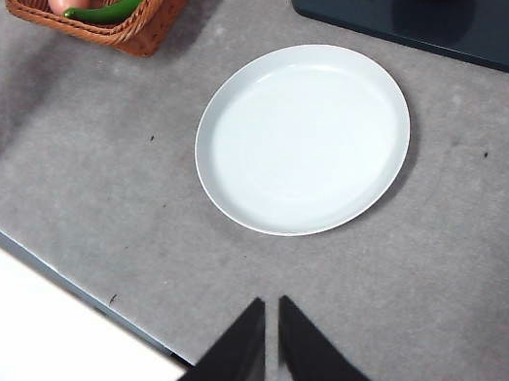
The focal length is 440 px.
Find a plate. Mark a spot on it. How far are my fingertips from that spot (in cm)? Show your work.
Where the fingertips would meet: pixel (273, 312), depth ≈ 12.3 cm
Plate: pixel (302, 144), depth ≈ 38.6 cm
Ahead = object depth - fingertip depth = 38.6 - 12.3 = 26.3 cm
Right of the fingertips ≈ 2.8 cm
Down from the fingertips ≈ -8.5 cm
Distance = sqrt(ahead^2 + right^2 + down^2) = sqrt(26.3^2 + 2.8^2 + (-8.5)^2) = 27.8 cm
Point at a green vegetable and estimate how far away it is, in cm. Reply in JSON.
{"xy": [116, 13], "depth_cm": 44.8}
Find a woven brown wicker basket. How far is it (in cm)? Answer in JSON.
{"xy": [139, 35], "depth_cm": 43.5}
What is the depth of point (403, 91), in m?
0.38
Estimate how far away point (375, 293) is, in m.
0.33
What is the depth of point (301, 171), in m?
0.38
